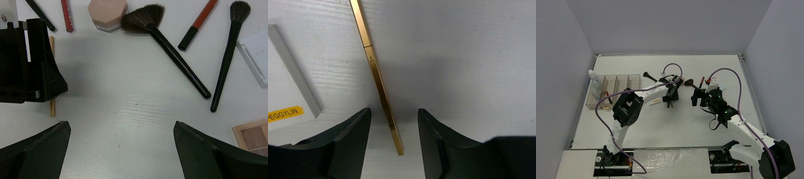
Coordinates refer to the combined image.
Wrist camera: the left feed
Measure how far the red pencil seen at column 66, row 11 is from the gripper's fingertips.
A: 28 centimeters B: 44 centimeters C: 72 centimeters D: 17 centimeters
A
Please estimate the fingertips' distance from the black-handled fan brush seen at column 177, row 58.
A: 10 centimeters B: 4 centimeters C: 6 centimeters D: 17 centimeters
D
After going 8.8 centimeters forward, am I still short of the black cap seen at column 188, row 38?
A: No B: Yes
B
